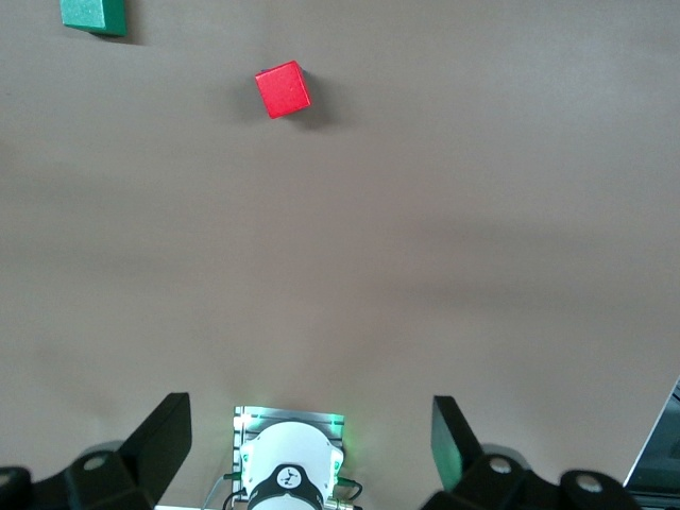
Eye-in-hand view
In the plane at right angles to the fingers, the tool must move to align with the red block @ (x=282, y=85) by 2.1 in to the left and 8.5 in up.
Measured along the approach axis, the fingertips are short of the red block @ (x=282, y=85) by 12.6 in.
